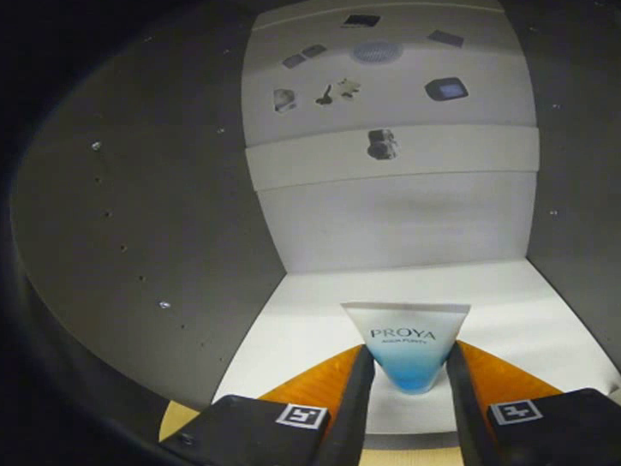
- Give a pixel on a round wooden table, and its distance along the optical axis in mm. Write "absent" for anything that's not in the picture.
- absent
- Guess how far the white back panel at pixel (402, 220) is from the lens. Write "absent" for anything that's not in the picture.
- 337 mm
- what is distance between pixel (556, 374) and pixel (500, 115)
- 319 mm
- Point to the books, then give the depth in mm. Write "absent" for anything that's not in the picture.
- absent
